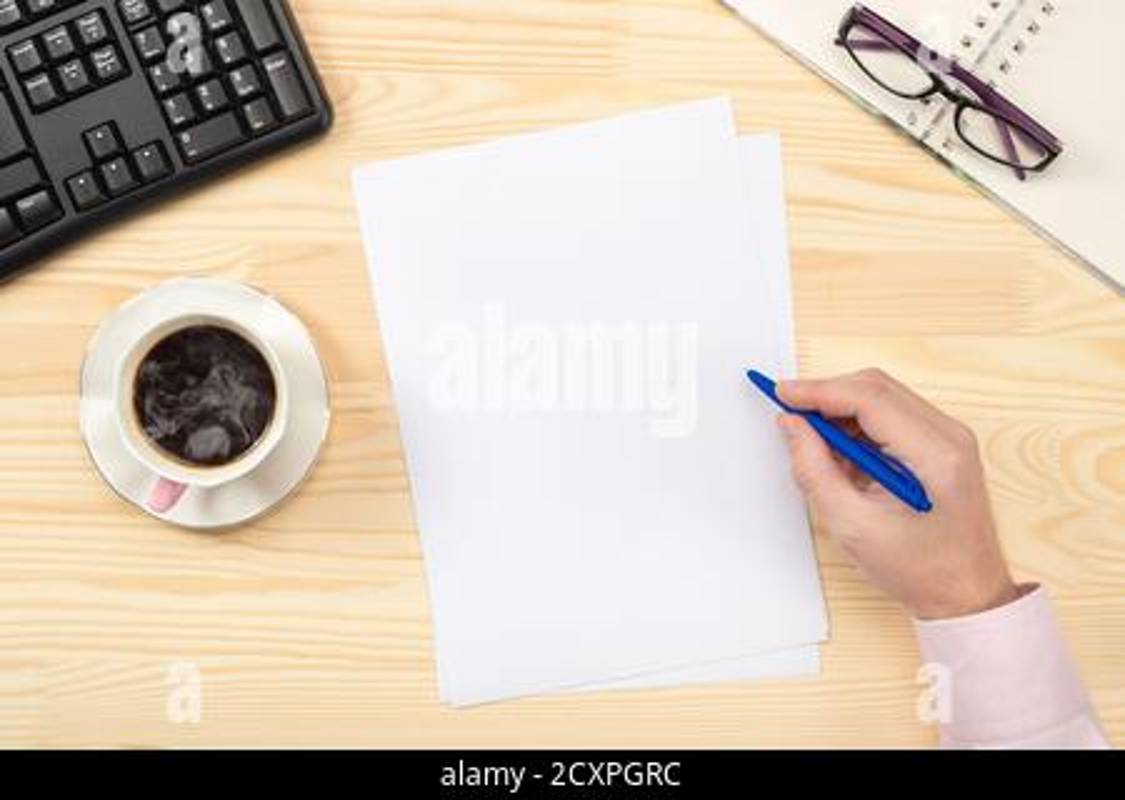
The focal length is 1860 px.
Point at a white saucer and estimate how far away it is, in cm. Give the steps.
Pixel: (278, 461)
Opposite edges: (106, 321), (306, 476)
Size in pixels = sqrt((306 - 106)^2 + (476 - 321)^2) = 253 px
True size ≈ 13.7 cm
Distance from the camera = focal length * true size / size in pixels = 1860 * 13.7 / 253 = 100.7 cm
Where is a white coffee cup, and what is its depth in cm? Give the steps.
Pixel: (168, 463)
Opposite edges: (168, 511), (213, 316)
Size in pixels = sqrt((213 - 168)^2 + (511 - 316)^2) = 200 px
True size ≈ 10.3 cm
Distance from the camera = focal length * true size / size in pixels = 1860 * 10.3 / 200 = 95.8 cm
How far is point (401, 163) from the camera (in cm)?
102.4
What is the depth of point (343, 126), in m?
1.024
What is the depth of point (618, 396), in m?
1.030
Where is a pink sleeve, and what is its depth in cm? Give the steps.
Pixel: (1008, 681)
Opposite edges: (916, 623), (1108, 746)
Size in pixels = sqrt((1108 - 916)^2 + (746 - 623)^2) = 228 px
True size ≈ 12.5 cm
Distance from the camera = focal length * true size / size in pixels = 1860 * 12.5 / 228 = 102.0 cm
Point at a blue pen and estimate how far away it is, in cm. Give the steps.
Pixel: (858, 451)
Opposite edges: (748, 373), (931, 506)
Size in pixels = sqrt((931 - 748)^2 + (506 - 373)^2) = 226 px
True size ≈ 12.1 cm
Distance from the camera = focal length * true size / size in pixels = 1860 * 12.1 / 226 = 99.6 cm
